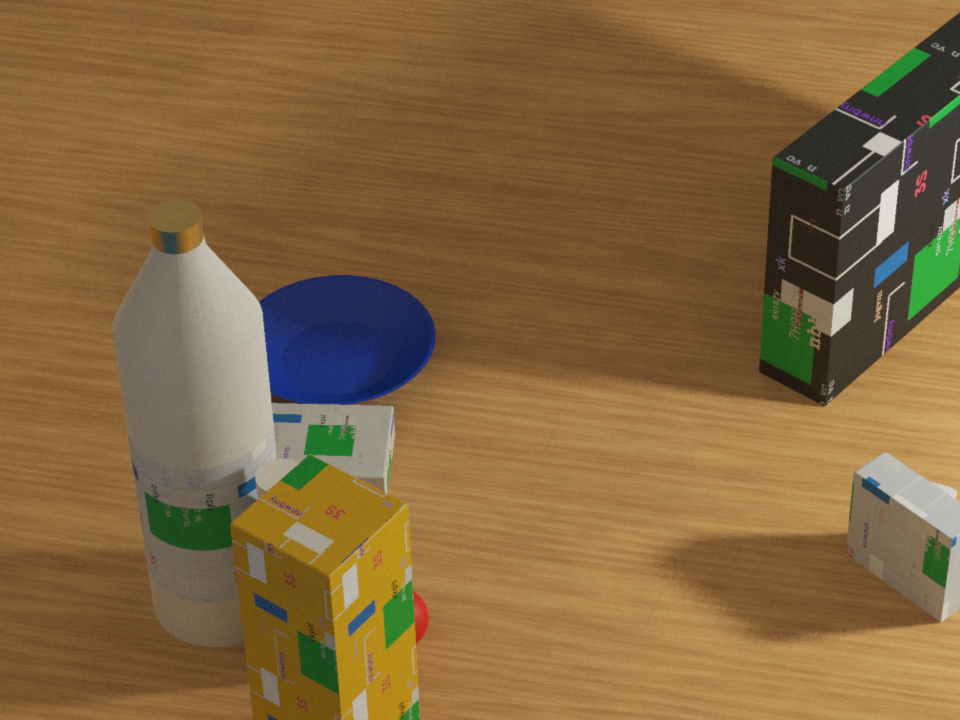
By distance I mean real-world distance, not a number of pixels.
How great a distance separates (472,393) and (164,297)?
38.4 centimetres

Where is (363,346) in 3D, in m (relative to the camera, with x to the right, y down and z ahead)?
(-0.083, -0.010, 1.870)

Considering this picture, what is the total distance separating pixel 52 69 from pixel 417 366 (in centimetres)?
50.3

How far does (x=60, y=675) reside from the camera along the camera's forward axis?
164.5 centimetres

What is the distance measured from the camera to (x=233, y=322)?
4.968 ft

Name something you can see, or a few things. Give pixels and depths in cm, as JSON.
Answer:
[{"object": "plate", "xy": [344, 339], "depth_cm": 187.6}]

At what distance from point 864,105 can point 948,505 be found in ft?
0.958

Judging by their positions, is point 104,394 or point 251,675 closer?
point 251,675

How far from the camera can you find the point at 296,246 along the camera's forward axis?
196.4 cm

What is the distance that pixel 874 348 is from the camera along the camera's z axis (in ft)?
6.032

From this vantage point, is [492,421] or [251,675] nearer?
[251,675]

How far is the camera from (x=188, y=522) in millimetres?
1588

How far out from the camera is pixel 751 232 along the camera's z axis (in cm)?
196.5

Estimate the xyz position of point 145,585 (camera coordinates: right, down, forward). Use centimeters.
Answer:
(-21.7, 14.6, 170.2)

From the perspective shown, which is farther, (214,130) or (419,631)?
(214,130)

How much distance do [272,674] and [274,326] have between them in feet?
1.411

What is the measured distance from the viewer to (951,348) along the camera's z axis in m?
1.860

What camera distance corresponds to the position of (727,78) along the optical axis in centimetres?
211.5
